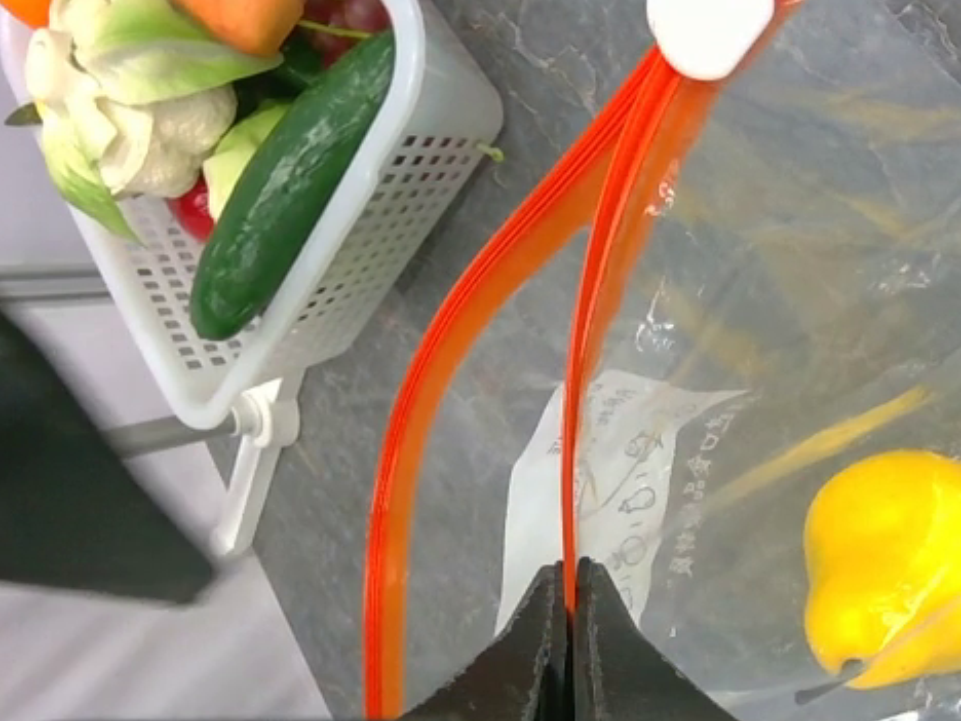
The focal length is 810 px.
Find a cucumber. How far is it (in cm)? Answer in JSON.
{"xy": [294, 183], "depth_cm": 35.3}
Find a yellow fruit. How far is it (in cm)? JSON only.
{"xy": [920, 567], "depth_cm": 23.3}
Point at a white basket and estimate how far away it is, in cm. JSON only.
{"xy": [374, 194], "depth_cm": 36.7}
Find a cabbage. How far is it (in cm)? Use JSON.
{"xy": [120, 91], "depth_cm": 37.0}
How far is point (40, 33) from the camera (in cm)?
37.4
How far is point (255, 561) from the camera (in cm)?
75.5
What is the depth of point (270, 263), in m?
0.366
